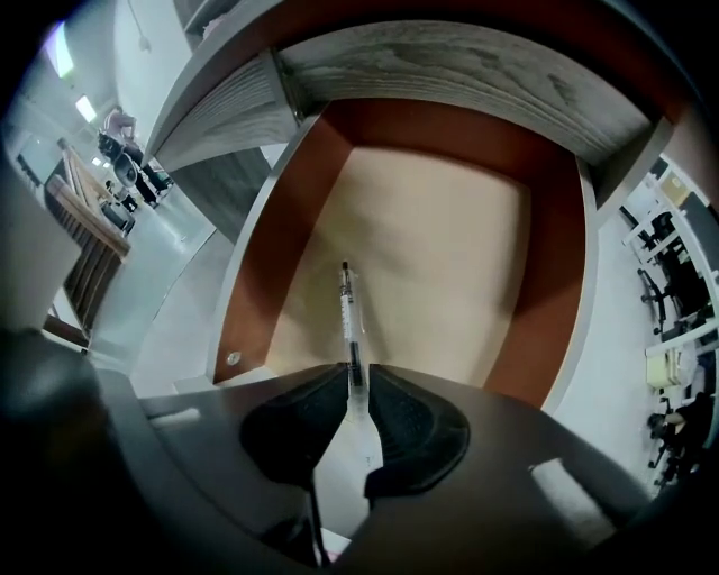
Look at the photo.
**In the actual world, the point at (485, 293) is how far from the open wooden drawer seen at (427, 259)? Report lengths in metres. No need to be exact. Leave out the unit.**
0.05

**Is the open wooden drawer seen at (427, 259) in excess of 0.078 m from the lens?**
yes

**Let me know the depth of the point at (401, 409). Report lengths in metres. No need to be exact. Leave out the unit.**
0.07

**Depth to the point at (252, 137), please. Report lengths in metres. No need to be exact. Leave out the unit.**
0.11

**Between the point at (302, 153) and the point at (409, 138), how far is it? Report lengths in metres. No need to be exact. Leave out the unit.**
0.09

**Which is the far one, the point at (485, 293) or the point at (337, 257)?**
point at (337, 257)

